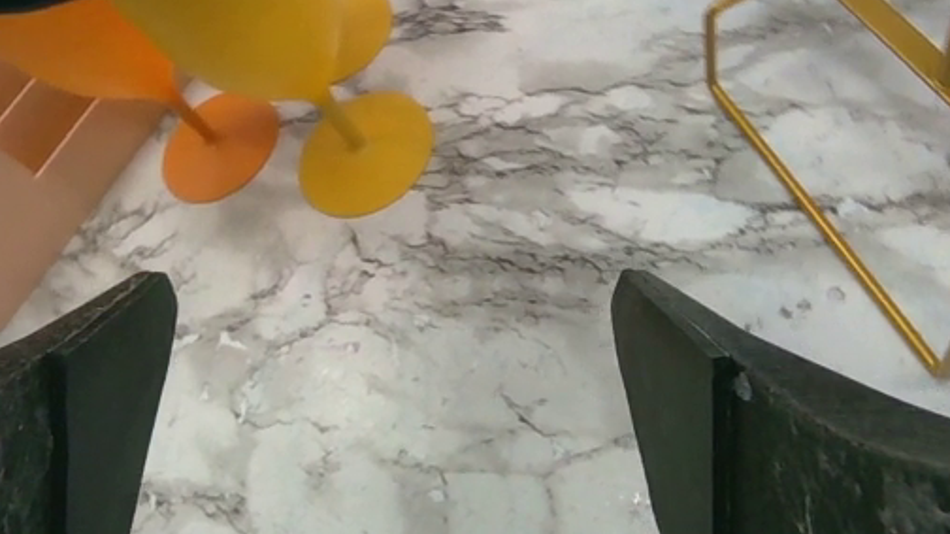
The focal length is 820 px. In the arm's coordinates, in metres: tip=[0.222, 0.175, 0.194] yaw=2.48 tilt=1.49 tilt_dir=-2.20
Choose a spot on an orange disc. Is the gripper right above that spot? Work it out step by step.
Orange disc: pixel (212, 166)
Where the gripper would land: (602, 515)
Gap right in the image ≈ -0.189 m
Gap up in the image ≈ 0.199 m
Image right, in the arm's axes = (cos(yaw), sin(yaw)) = (cos(2.48), sin(2.48)) = (-0.789, 0.614)
Image up, in the arm's axes = (-sin(yaw), cos(yaw)) = (-0.614, -0.789)
Move = gap right × image right + gap up × image up = -0.189 × (-0.789, 0.614) + 0.199 × (-0.614, -0.789) = (0.027, -0.273) m
Target = tip + move = (0.222, 0.175) + (0.027, -0.273) = (0.249, -0.098) m
Distance to move = √(0.027² + (-0.273)²) = 0.274 m
Lined up (within 0.02 m)? 0.274 ≥ 0.02, so no
